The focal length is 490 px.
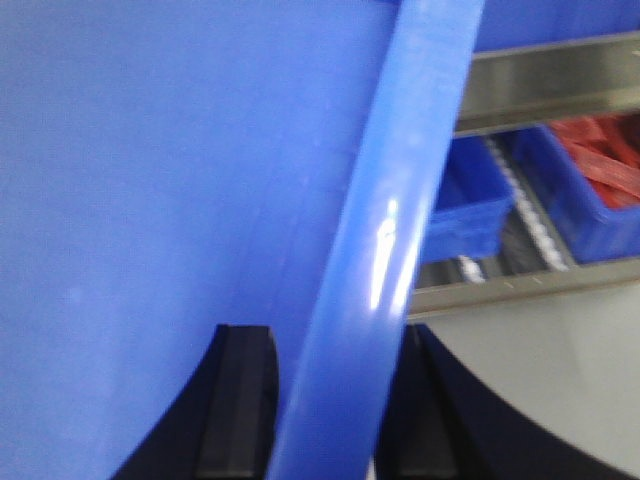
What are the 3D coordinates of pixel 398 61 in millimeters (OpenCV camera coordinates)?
(19, -39, 119)

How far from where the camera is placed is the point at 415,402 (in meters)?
0.09

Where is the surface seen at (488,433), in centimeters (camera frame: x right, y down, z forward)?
(2.4, 3.0, 7.2)

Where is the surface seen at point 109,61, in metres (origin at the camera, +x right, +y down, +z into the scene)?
(-0.125, -0.097, 0.298)

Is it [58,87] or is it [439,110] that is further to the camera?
[58,87]

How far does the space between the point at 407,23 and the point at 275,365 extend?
88 mm

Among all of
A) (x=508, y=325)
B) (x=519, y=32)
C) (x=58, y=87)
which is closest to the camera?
(x=58, y=87)

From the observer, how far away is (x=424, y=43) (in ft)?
0.40

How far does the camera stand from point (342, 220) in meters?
0.10

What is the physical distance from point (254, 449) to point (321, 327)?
0.080ft

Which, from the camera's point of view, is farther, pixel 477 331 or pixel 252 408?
pixel 477 331

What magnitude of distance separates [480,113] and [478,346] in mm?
688

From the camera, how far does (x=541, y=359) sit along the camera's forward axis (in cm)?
99.7

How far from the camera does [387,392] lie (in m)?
0.09

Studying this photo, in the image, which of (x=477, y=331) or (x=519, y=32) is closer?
(x=519, y=32)

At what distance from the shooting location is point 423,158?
0.362ft

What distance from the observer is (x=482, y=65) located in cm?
49.1

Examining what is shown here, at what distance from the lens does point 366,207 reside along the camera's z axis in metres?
0.10

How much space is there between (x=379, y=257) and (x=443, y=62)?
0.171ft

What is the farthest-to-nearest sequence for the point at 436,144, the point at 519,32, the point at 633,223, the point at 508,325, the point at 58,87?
the point at 508,325 > the point at 633,223 > the point at 519,32 > the point at 58,87 > the point at 436,144

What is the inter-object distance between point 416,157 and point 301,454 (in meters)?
0.07

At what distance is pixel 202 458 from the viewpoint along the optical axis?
0.07m

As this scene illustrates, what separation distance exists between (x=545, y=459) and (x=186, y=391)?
0.06 metres
